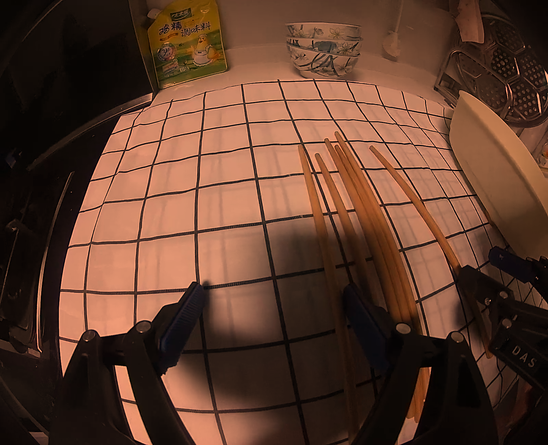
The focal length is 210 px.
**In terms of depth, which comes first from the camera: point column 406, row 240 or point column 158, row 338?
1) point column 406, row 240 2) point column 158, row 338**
2

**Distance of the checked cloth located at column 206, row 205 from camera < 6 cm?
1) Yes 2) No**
2

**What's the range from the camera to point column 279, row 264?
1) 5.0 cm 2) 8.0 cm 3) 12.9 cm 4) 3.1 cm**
3

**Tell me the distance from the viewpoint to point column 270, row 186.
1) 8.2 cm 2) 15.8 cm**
2

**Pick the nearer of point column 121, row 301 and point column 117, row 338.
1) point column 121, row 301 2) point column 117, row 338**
2

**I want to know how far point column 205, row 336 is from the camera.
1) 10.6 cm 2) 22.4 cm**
1

